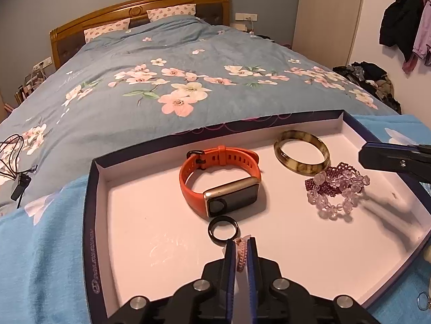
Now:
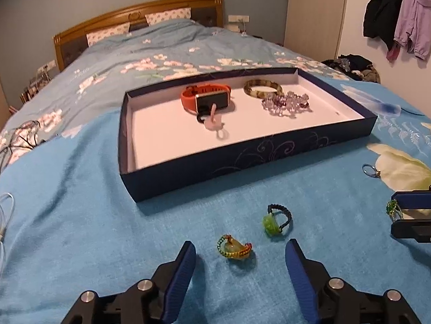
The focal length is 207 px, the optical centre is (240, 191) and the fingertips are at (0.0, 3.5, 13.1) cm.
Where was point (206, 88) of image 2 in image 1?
[219, 155]
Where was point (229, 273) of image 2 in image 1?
out of view
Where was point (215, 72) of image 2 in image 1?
[232, 119]
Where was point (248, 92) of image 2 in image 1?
[283, 161]
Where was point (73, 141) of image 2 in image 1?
[36, 234]
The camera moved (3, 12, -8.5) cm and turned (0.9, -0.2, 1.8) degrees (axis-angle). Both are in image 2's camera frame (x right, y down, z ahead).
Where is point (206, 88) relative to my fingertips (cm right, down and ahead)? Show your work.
Same point in image 1: (219, 155)
Lens distortion: too large to triangulate
Depth ~ 26.9 cm
Right of the camera ~ -4.9 cm
Down from the camera ~ -14.9 cm
Offset = (right, down, depth) - fingertips = (-4.9, -14.9, 26.9) - (0.0, 3.5, 13.1) = (-4.9, -18.4, 13.8) cm
Between the fingers? no
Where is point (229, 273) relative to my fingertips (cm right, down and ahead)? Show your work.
Same point in image 1: out of view, so can't triangulate
Depth ~ 12.2 cm
Right of the camera ~ -0.7 cm
Down from the camera ~ 5.1 cm
Offset = (right, down, depth) - fingertips = (-0.7, 5.1, 12.2) - (0.0, 3.5, 13.1) = (-0.7, 1.6, -0.9) cm
Between the fingers? maybe
